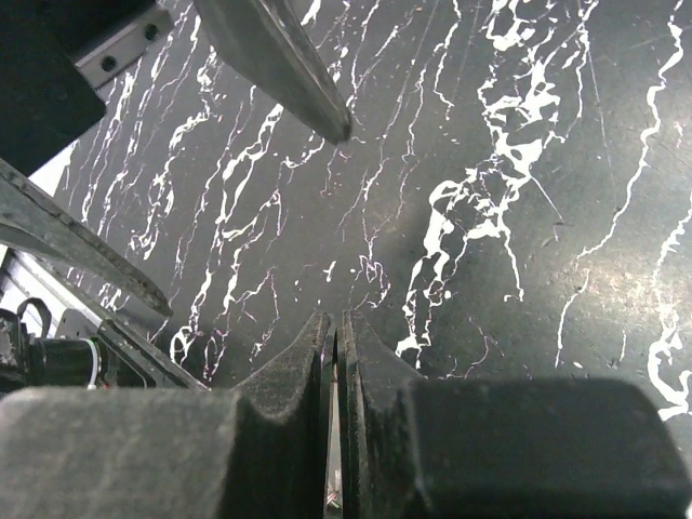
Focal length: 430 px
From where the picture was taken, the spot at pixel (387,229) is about 29.4 cm away.
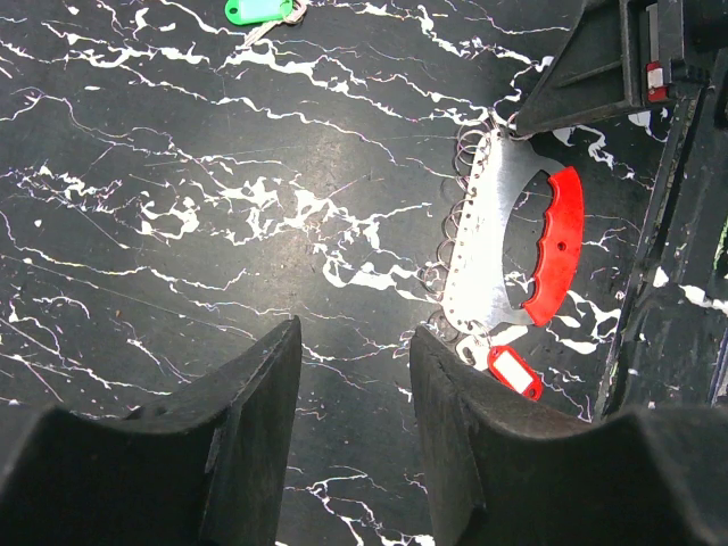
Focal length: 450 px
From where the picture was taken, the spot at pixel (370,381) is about 30.9 cm away.
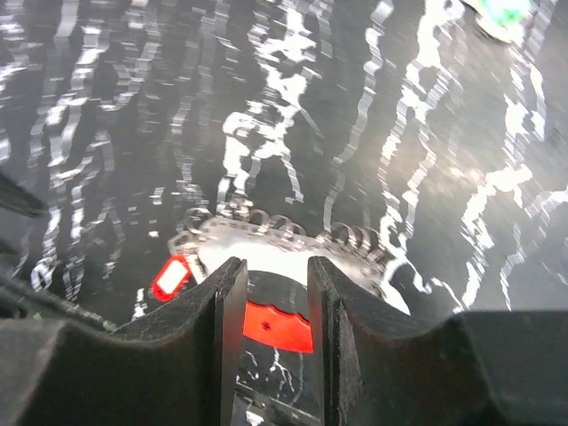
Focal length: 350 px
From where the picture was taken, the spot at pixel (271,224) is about 27.4 cm away.
